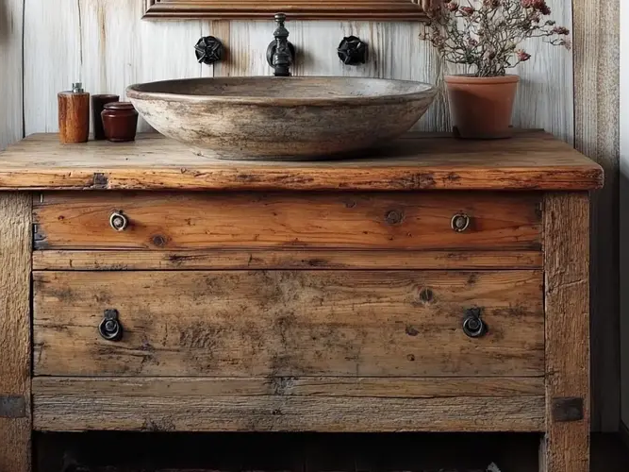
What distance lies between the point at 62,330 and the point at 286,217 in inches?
18.9

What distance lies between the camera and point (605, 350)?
2490 mm

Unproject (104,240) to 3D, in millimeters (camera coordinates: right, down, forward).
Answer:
(-397, 8, 1981)

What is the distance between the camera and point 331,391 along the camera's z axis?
202 centimetres

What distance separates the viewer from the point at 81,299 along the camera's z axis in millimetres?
1996

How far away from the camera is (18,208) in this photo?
197cm

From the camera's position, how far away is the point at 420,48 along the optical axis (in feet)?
7.91

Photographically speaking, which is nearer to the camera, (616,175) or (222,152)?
(222,152)

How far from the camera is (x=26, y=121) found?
2.42 meters

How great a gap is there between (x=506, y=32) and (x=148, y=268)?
38.3 inches

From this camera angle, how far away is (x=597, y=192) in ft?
8.05

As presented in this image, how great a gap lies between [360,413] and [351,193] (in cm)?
43

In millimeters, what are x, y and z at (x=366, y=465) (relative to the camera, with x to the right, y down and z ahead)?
(116, 514, 2361)

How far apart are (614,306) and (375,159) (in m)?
0.80

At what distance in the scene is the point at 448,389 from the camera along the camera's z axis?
6.63 ft

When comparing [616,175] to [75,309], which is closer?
[75,309]

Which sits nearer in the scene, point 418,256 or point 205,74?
point 418,256

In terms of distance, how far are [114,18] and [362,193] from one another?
0.80 metres

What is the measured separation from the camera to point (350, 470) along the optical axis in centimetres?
232

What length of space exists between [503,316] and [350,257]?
311 mm

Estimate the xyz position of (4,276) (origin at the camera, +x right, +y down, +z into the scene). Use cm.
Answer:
(-59, 8, 199)
